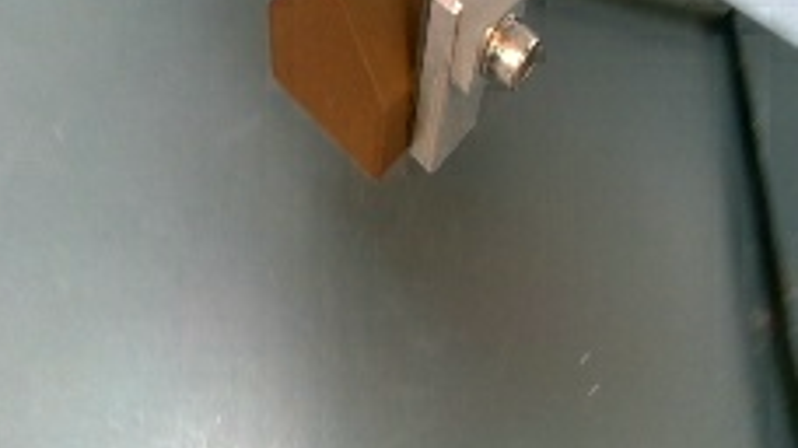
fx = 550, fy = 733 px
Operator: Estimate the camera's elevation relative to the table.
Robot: 151 millimeters
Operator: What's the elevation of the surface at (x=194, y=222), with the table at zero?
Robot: 0 millimeters
